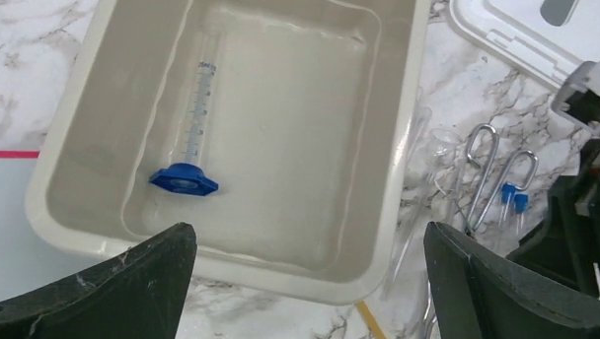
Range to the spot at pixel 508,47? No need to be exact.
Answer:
0.45m from the camera.
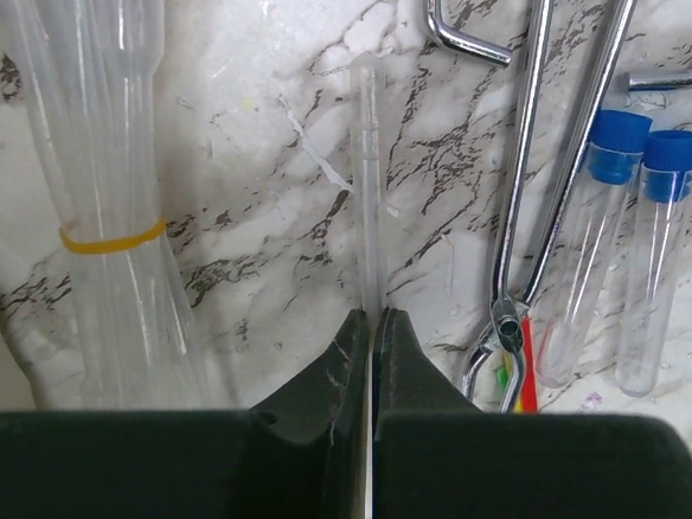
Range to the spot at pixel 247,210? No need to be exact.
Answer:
0.14m from the camera.
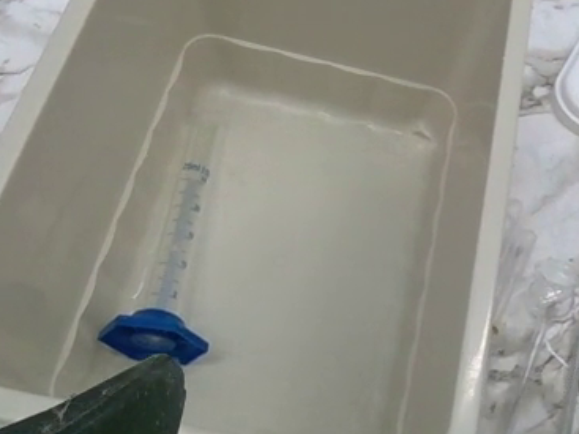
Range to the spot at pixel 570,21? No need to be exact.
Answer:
0.54m from the camera.
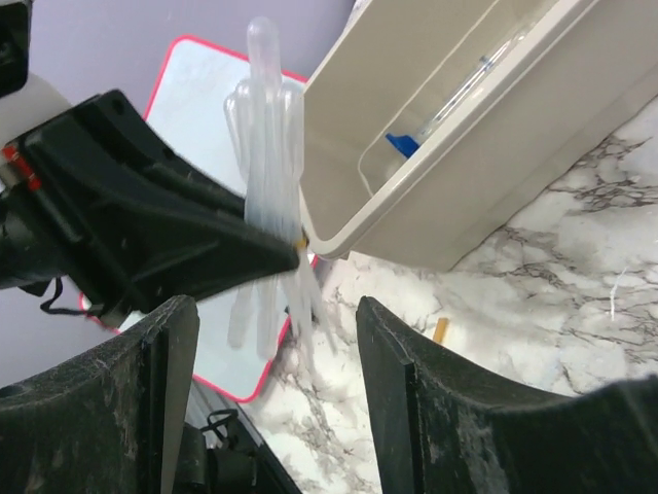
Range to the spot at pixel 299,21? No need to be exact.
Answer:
0.77m from the camera.
